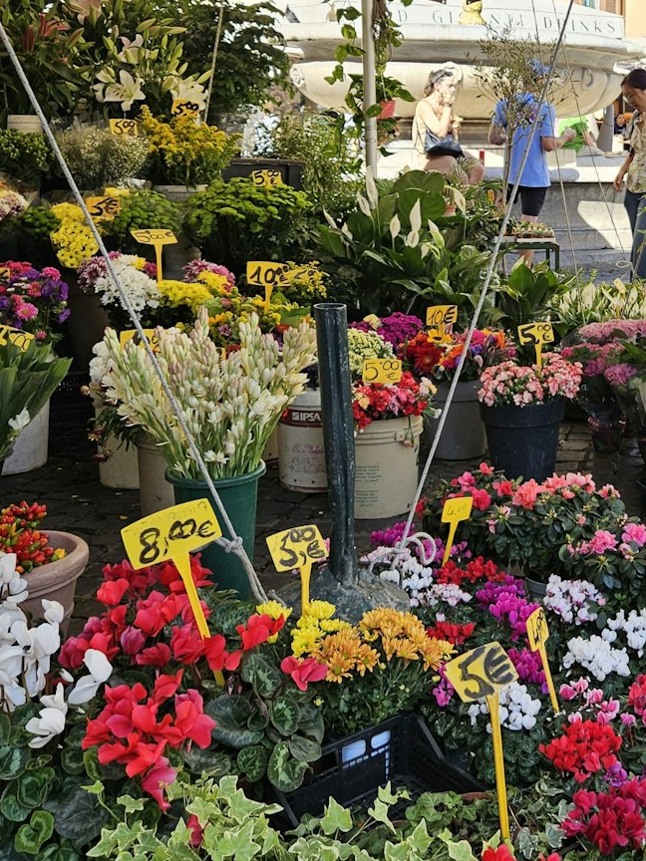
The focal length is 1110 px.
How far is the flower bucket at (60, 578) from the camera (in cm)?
284.4
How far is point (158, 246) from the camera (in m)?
4.293
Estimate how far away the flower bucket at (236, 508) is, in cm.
322.7
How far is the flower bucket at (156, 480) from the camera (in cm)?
412.1
